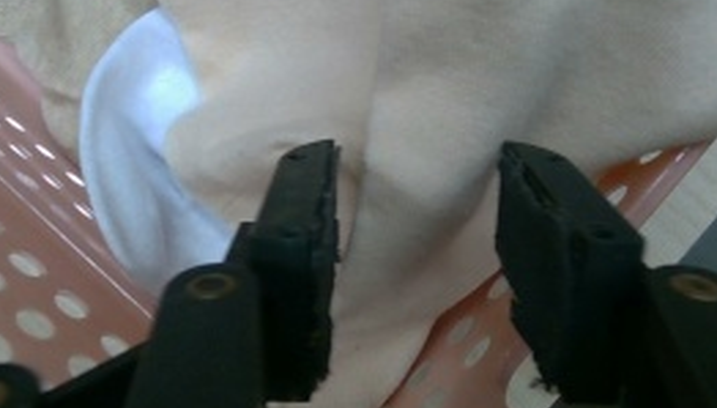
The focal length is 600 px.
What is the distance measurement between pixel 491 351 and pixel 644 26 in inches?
2.85

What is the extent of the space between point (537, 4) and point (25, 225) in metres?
0.14

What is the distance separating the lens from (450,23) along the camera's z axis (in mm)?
110

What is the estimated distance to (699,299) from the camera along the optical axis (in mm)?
63

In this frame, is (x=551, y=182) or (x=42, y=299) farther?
(x=42, y=299)

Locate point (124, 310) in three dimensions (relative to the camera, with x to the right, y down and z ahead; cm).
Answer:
(-6.1, 2.7, 15.8)

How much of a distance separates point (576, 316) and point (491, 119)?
4.5cm

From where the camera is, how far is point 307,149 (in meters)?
0.10

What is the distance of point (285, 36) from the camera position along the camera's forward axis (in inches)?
5.05

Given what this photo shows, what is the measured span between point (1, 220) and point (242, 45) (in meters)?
0.08

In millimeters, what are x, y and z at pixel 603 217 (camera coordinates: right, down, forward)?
(31, 2, 74)

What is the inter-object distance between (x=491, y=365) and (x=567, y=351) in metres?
0.05

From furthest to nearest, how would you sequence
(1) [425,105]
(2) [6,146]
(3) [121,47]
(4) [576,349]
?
(2) [6,146], (3) [121,47], (1) [425,105], (4) [576,349]

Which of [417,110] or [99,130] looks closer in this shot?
[417,110]

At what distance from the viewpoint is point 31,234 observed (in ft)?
0.51

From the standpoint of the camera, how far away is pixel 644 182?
11.8 cm

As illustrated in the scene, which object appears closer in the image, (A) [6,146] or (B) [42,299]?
(B) [42,299]

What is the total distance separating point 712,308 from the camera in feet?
0.20

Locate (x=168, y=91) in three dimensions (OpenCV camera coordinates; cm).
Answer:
(-4.7, -2.8, 14.6)

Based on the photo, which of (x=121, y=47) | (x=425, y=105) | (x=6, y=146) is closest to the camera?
(x=425, y=105)

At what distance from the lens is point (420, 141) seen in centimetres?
10.8

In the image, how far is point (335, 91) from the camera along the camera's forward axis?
0.12 m

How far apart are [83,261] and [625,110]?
0.14 metres
